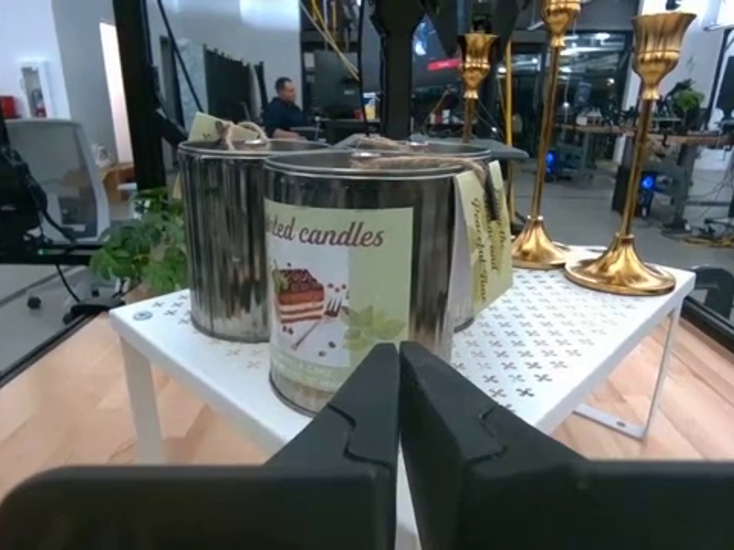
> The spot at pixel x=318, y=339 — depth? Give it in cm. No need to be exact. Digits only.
17
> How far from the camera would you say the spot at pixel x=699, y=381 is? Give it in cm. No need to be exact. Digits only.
48
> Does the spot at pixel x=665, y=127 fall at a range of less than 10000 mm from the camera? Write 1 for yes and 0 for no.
1
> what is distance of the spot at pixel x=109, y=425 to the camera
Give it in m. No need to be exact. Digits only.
0.39
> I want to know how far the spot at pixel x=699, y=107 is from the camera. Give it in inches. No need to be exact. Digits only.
165
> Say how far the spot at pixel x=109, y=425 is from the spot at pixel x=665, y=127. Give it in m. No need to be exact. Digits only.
5.12
